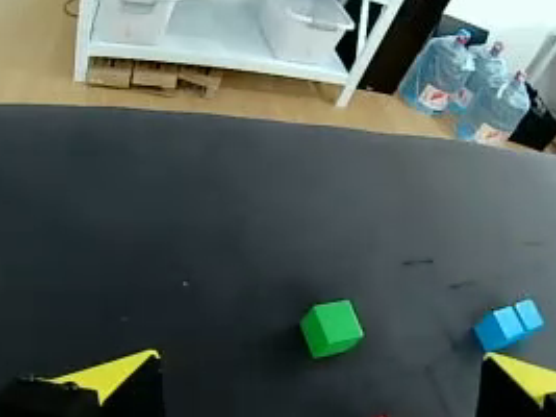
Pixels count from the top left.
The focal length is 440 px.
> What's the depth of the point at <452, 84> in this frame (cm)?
200.5cm from the camera.
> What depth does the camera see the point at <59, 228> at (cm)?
That's 30.1cm.
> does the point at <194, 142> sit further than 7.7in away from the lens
yes
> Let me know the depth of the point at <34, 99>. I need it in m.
Roughly 1.356m.
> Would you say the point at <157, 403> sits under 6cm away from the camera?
no
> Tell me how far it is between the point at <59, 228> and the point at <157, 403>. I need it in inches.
Somewhere around 9.4in.
